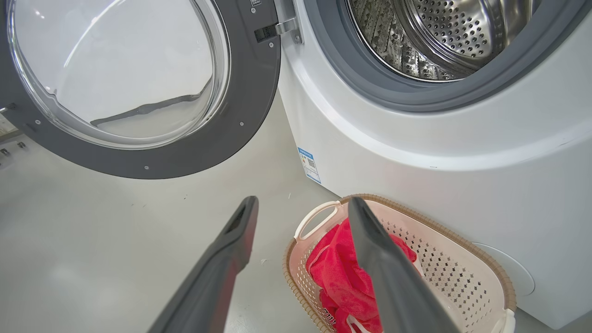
- How much is the distance from the white washing machine near <439, 152> to the cream basket near <462, 278>? No need to be exact.
- 209 millimeters.
- Who's farther from the camera here, the steel drum near <444, 36> or the red clothes near <342, 278>?
- The steel drum.
- What is the distance between the camera and the point at <95, 121>? No need to be exact.
- 373 millimeters.
